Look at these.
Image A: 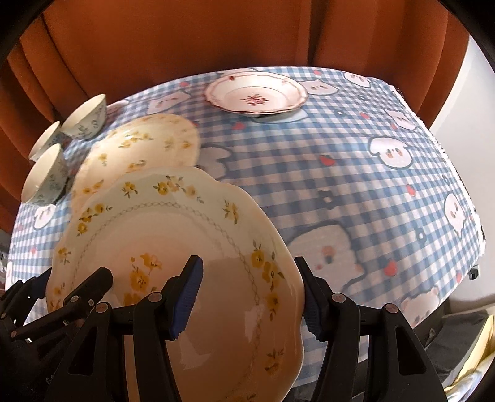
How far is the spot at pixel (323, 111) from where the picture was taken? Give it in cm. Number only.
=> 30.0
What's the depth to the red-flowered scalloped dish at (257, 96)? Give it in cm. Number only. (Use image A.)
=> 31.0
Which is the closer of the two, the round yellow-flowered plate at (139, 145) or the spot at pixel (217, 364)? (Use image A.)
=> spot at pixel (217, 364)
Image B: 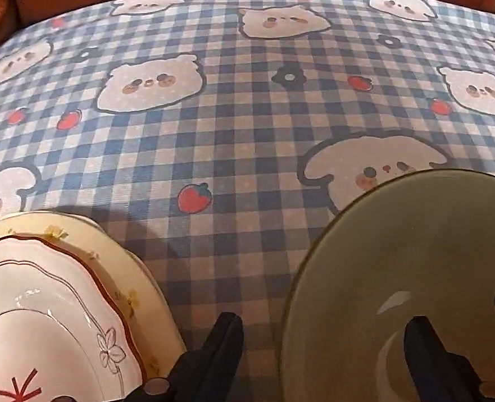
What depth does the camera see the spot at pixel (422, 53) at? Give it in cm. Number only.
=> 33.0
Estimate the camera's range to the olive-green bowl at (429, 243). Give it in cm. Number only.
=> 11.6
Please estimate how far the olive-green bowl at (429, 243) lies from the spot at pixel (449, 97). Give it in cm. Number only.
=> 24.7
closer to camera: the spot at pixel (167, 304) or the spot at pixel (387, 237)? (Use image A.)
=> spot at pixel (167, 304)
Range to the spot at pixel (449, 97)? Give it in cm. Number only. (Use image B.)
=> 28.9
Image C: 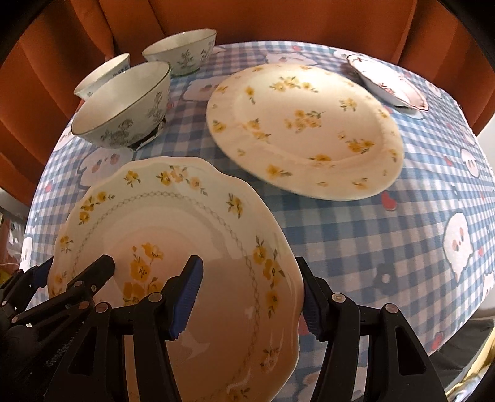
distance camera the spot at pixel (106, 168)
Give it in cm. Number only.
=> 18.6
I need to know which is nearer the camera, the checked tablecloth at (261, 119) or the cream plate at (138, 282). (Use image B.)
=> cream plate
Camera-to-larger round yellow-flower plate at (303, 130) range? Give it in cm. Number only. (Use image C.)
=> 17.8
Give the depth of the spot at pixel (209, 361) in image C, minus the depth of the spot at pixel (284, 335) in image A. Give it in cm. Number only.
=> 2.1
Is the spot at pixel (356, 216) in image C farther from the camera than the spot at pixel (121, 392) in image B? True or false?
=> true
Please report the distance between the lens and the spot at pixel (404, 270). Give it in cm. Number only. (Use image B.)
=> 12.0
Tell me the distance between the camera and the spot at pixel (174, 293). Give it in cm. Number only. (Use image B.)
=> 19.5
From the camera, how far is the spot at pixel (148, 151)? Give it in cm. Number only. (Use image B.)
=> 25.3
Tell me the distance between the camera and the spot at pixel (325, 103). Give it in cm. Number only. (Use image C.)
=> 19.2
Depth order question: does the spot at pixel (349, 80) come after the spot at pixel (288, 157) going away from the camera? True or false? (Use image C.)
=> true
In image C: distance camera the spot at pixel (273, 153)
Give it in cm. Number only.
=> 13.6
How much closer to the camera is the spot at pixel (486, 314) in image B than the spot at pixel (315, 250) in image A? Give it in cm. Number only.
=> 7.0
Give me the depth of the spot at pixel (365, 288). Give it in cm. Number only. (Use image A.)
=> 16.3
